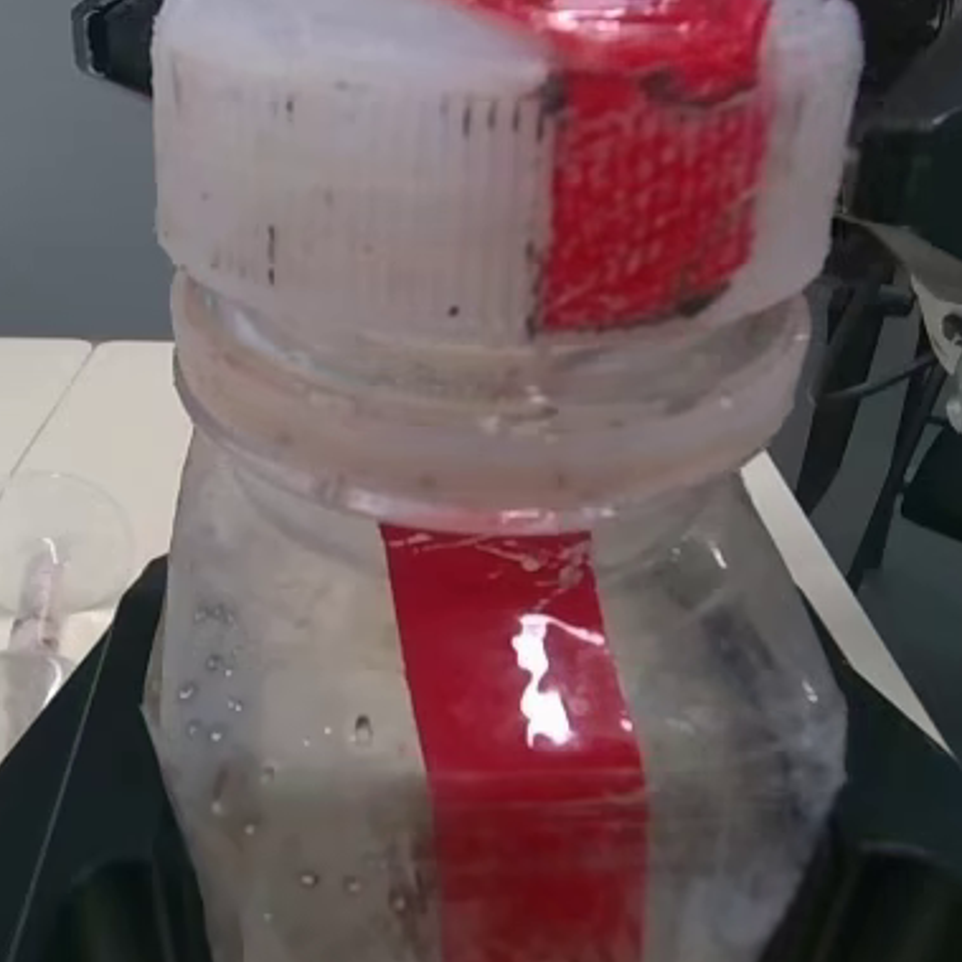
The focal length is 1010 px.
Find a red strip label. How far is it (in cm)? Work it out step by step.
Location: (534, 760)
Edges: (431, 810), (643, 783)
Apparent size = sqrt((643 - 431)^2 + (810 - 783)^2) = 214 px
Actual size ≈ 1.2 cm
Depth = focal length * actual size / apparent size = 1010 * 1.2 / 214 = 5.7 cm
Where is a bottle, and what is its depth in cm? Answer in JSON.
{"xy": [498, 714], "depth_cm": 5.7}
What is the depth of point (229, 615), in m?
0.063
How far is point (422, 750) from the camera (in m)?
0.057
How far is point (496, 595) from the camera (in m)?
0.059
